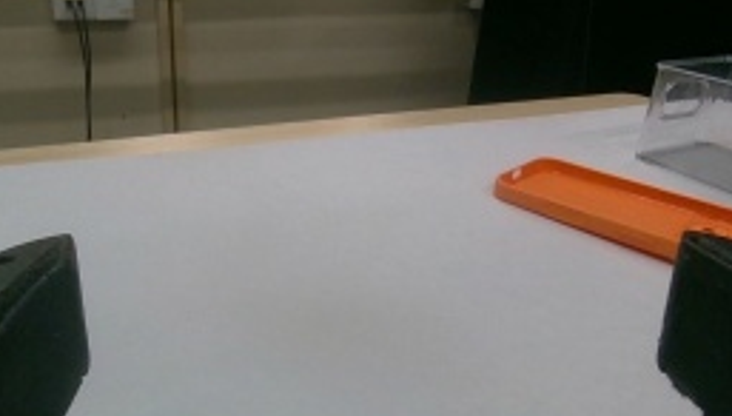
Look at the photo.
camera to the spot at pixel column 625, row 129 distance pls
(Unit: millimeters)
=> Approx. 575 millimeters.
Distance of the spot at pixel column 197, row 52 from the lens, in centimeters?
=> Approx. 149.7 centimeters.
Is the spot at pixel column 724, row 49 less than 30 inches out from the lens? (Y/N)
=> N.
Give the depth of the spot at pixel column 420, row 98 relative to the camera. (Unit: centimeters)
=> Approx. 193.9 centimeters.
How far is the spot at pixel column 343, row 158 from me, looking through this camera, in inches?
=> Approx. 17.4 inches.
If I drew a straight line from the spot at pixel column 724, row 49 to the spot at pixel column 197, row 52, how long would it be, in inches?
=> Approx. 44.0 inches.
